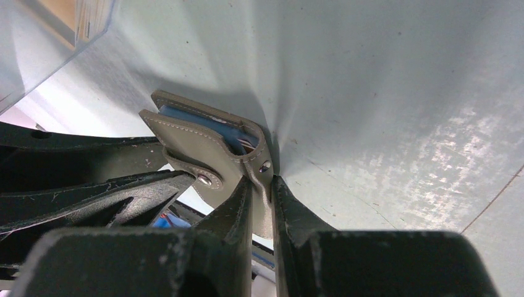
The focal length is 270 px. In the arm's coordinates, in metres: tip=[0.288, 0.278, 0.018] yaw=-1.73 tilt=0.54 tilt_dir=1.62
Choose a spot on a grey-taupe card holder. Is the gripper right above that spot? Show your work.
Grey-taupe card holder: at (199, 154)
Where the gripper would land: (267, 173)
Error right in the picture ≈ -0.035 m
Error up in the picture ≈ 0.013 m
Picture right, in the arm's axes = (cos(yaw), sin(yaw)) = (cos(-1.73), sin(-1.73)) = (-0.159, -0.987)
Picture up, in the arm's axes = (-sin(yaw), cos(yaw)) = (0.987, -0.159)
Move = error right × picture right + error up × picture up = -0.035 × (-0.159, -0.987) + 0.013 × (0.987, -0.159) = (0.018, 0.032) m
Target = tip + move = (0.288, 0.278) + (0.018, 0.032) = (0.306, 0.310) m
Distance to move = √(0.018² + 0.032²) = 0.037 m
Lined up (within 0.02 m)? 0.037 ≥ 0.02, so no
